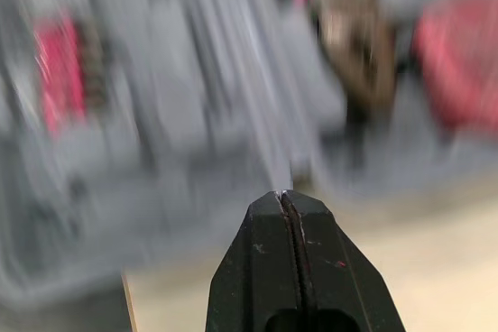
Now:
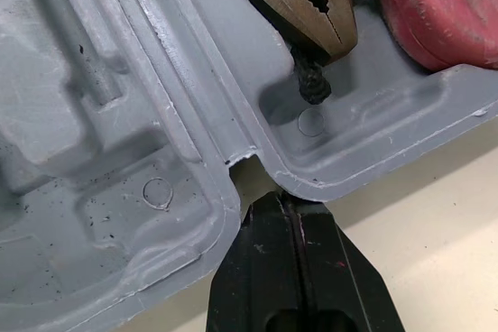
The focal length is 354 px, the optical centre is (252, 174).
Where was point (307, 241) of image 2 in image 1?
on the gripper
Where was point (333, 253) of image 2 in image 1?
on the gripper
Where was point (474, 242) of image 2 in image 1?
out of view
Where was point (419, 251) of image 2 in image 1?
out of view
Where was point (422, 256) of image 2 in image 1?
out of view
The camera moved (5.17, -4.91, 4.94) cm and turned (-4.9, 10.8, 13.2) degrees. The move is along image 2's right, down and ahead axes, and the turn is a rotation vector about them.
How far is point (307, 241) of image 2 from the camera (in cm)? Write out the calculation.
In image 1: it moves with the camera, so can't triangulate
Depth by eye ≈ 7.1 cm
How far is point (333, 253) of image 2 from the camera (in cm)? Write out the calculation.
In image 1: it moves with the camera, so can't triangulate
Depth by eye ≈ 6.8 cm
